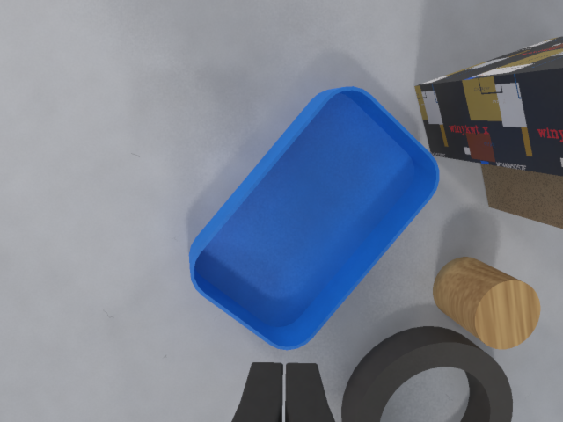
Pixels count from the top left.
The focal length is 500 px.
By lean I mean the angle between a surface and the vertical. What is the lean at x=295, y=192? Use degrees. 90
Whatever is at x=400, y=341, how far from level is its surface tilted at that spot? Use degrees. 90
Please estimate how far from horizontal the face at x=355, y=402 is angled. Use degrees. 89
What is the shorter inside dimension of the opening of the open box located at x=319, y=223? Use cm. 8
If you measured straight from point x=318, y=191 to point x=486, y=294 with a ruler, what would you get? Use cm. 11
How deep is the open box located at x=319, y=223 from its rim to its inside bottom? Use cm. 3
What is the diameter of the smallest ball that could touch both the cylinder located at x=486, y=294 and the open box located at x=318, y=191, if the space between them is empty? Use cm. 5
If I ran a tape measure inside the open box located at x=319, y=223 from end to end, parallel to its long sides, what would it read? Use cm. 13
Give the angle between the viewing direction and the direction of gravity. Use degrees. 16
